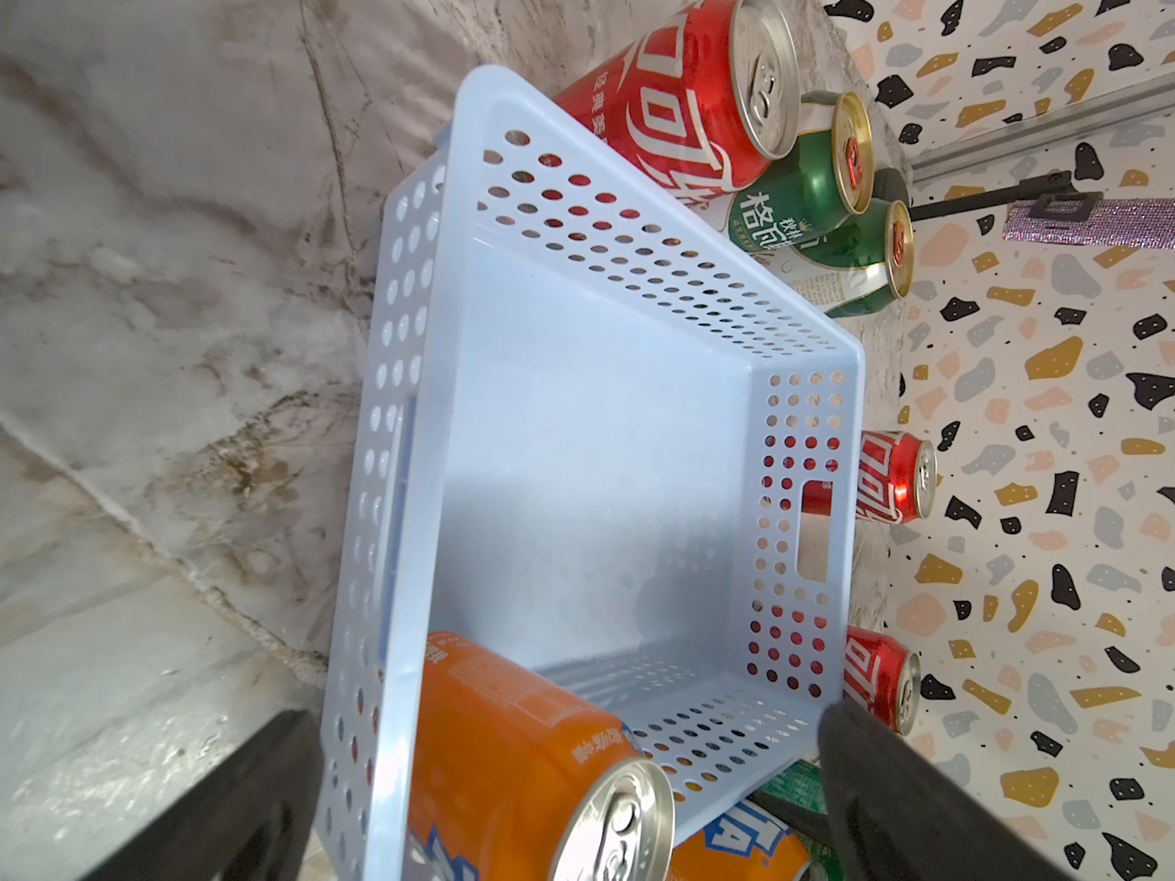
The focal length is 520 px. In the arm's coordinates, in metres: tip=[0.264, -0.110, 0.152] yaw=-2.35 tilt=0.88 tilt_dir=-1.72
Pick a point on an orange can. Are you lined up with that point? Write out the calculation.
Orange can: at (538, 799)
Where the gripper would land if lowered vertically: (413, 644)
Gap right in the image ≈ 0.025 m
Gap up in the image ≈ -0.040 m
Image right, in the arm's axes = (cos(yaw), sin(yaw)) = (cos(-2.35), sin(-2.35)) = (-0.703, -0.711)
Image up, in the arm's axes = (-sin(yaw), cos(yaw)) = (0.711, -0.703)
Move = gap right · image right + gap up · image up = 0.025 · (-0.703, -0.711) + (-0.040) · (0.711, -0.703) = (-0.046, 0.010) m
Goal = tip + move = (0.264, -0.110) + (-0.046, 0.010) = (0.218, -0.100) m
Distance to move = √((-0.046)² + 0.010²) = 0.047 m
Lined up (within 0.02 m)? 0.047 ≥ 0.02, so no
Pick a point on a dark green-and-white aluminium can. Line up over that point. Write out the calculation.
Dark green-and-white aluminium can: at (815, 187)
Where the gripper would land if lowered vertically: (413, 644)
Gap right in the image ≈ 0.187 m
Gap up in the image ≈ 0.162 m
Image right, in the arm's axes = (cos(yaw), sin(yaw)) = (cos(-2.35), sin(-2.35)) = (-0.703, -0.711)
Image up, in the arm's axes = (-sin(yaw), cos(yaw)) = (0.711, -0.703)
Move = gap right · image right + gap up · image up = 0.187 · (-0.703, -0.711) + 0.162 · (0.711, -0.703) = (-0.016, -0.247) m
Goal = tip + move = (0.264, -0.110) + (-0.016, -0.247) = (0.248, -0.357) m
Distance to move = √((-0.016)² + (-0.247)²) = 0.248 m
Already lined up (within 0.02 m)? 0.248 ≥ 0.02, so no
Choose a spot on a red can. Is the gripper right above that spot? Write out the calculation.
Red can: at (692, 101)
Where the gripper would land if lowered vertically: (413, 644)
Gap right in the image ≈ 0.093 m
Gap up in the image ≈ 0.163 m
Image right, in the arm's axes = (cos(yaw), sin(yaw)) = (cos(-2.35), sin(-2.35)) = (-0.703, -0.711)
Image up, in the arm's axes = (-sin(yaw), cos(yaw)) = (0.711, -0.703)
Move = gap right · image right + gap up · image up = 0.093 · (-0.703, -0.711) + 0.163 · (0.711, -0.703) = (0.051, -0.181) m
Goal = tip + move = (0.264, -0.110) + (0.051, -0.181) = (0.315, -0.291) m
Distance to move = √(0.051² + (-0.181)²) = 0.188 m
Lined up (within 0.02 m)? 0.188 ≥ 0.02, so no
